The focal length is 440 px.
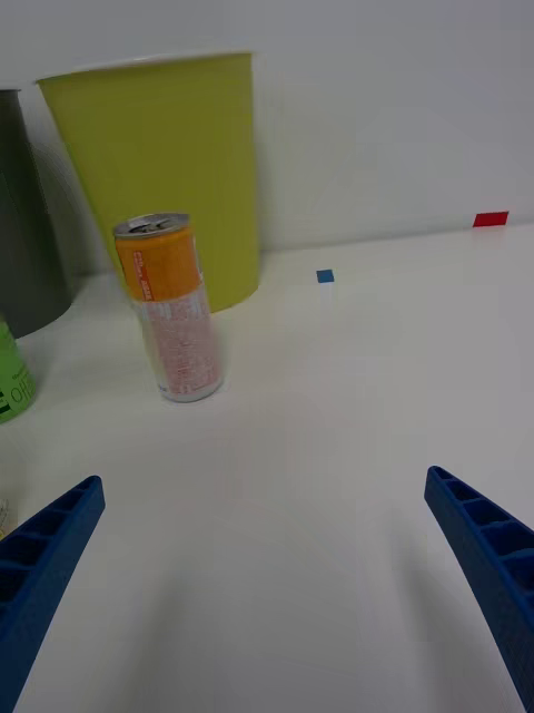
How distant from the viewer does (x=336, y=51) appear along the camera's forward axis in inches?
18.96

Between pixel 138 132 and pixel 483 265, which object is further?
pixel 483 265

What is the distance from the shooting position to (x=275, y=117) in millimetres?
518

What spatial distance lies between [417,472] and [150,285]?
0.203 metres

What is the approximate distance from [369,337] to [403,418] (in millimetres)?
111

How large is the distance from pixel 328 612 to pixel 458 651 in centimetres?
5.5

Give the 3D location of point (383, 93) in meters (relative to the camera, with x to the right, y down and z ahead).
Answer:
(0.138, -0.309, 0.505)

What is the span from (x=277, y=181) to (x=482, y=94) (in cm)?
25.9

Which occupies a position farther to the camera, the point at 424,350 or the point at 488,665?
the point at 424,350

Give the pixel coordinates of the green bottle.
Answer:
[12, 377]

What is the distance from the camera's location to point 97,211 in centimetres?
42.7

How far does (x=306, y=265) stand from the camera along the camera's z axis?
55.5cm

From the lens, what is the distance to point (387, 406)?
312 mm

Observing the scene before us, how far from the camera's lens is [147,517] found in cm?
25.3

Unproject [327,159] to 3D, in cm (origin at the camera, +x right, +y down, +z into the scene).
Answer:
(7.8, -24.9, 54.7)

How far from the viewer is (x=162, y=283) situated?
11.20 inches

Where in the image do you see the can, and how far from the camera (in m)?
[168, 310], 0.294 m

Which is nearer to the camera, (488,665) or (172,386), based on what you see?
(488,665)

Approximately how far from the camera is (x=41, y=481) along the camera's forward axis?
286 mm
